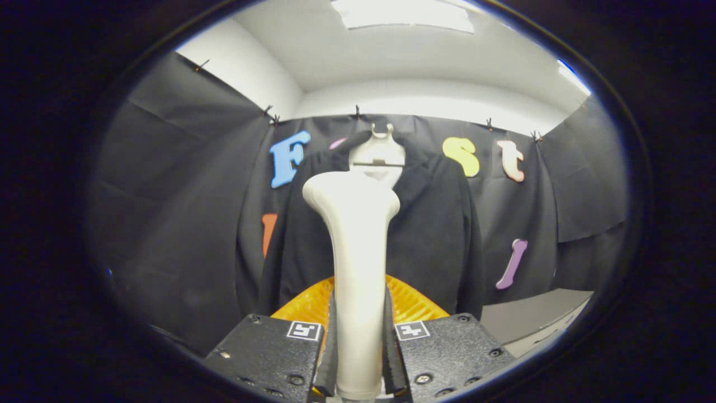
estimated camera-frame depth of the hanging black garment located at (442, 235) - 30.8 centimetres
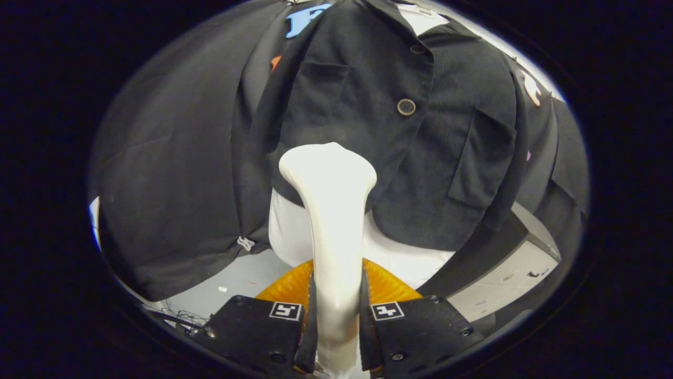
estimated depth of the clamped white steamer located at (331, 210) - 12.6 centimetres
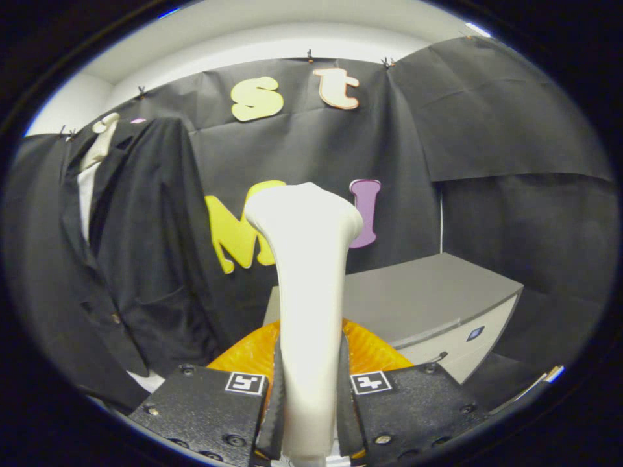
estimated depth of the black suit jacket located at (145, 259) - 24.4 centimetres
